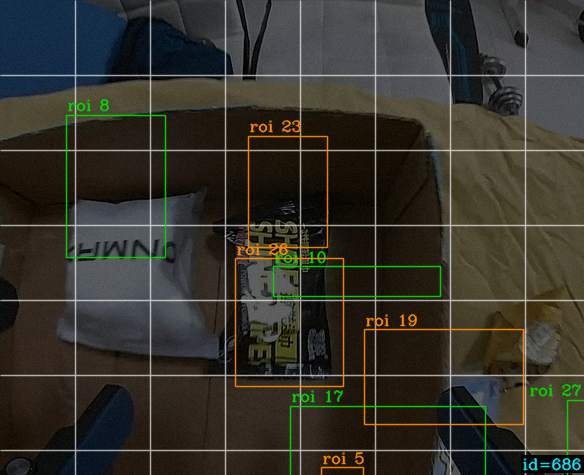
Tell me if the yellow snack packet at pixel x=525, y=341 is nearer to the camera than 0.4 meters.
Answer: Yep
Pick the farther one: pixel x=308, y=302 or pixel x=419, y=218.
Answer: Pixel x=308, y=302
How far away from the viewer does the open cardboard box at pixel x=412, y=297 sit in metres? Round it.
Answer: 0.19 meters
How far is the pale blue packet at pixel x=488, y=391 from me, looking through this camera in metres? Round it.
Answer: 0.22 meters
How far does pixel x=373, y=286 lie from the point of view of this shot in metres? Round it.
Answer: 0.26 meters
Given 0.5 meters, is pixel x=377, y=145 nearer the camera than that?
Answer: Yep
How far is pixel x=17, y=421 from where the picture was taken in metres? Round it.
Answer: 0.23 meters
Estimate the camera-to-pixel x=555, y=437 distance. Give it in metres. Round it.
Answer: 0.22 meters
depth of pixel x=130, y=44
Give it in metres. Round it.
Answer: 0.66 meters
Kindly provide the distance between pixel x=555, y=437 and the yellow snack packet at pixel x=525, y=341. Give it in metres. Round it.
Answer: 0.11 meters
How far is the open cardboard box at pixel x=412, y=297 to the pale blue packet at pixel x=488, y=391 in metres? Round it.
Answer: 0.11 meters
